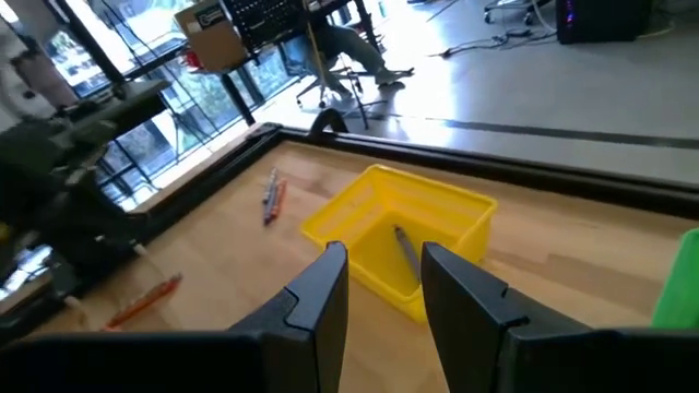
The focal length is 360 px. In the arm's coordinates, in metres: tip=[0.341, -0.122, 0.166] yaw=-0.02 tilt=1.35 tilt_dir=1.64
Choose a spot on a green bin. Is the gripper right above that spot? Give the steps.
Green bin: at (675, 316)
Spot straight below the gripper: below the image
Offset right in the image ≈ 0.113 m
Offset up in the image ≈ 0.036 m
Image right, in the arm's axes = (cos(yaw), sin(yaw)) = (cos(-0.02), sin(-0.02)) = (1.000, -0.020)
Image up, in the arm's axes = (-sin(yaw), cos(yaw)) = (0.020, 1.000)
Move = offset right · image right + offset up · image up = 0.113 · (1.000, -0.020) + 0.036 · (0.020, 1.000) = (0.114, 0.034) m
New position = tip + move = (0.341, -0.122) + (0.114, 0.034) = (0.455, -0.088) m
Length of the move = √(0.114² + 0.034²) = 0.119 m
Lined up (within 0.02 m)? 0.119 ≥ 0.02, so no
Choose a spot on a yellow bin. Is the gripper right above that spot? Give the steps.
Yellow bin: at (442, 213)
Spot straight below the gripper: below the image
Offset right in the image ≈ 0.018 m
Offset up in the image ≈ 0.189 m
Image right, in the arm's axes = (cos(yaw), sin(yaw)) = (cos(-0.02), sin(-0.02)) = (1.000, -0.020)
Image up, in the arm's axes = (-sin(yaw), cos(yaw)) = (0.020, 1.000)
Move = offset right · image right + offset up · image up = 0.018 · (1.000, -0.020) + 0.189 · (0.020, 1.000) = (0.022, 0.189) m
New position = tip + move = (0.341, -0.122) + (0.022, 0.189) = (0.363, 0.067) m
Length of the move = √(0.022² + 0.189²) = 0.190 m
Lined up (within 0.02 m)? 0.190 ≥ 0.02, so no
